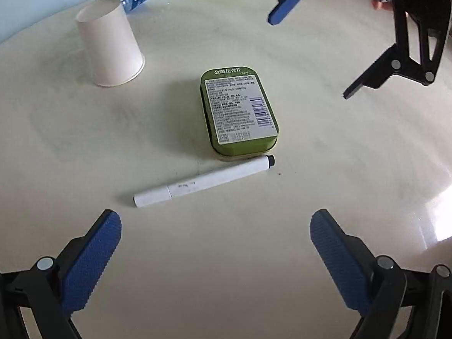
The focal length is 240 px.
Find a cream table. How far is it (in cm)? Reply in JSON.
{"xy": [215, 295], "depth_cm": 15.7}
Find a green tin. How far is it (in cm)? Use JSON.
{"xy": [238, 110], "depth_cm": 20.9}
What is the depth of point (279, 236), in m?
0.179
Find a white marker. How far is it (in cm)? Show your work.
Pixel: (203, 181)
Edge pixels: (132, 202), (274, 160)
Size in pixels = √((274 − 132)² + (202 − 160)²) = 148 px
Actual size ≈ 12.8 cm
Distance = focal length × actual size / size in pixels = 240 × 12.8 / 148 = 20.8 cm
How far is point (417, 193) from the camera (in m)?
0.193
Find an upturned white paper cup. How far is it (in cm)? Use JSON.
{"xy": [110, 46], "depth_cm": 21.4}
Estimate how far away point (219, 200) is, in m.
0.194
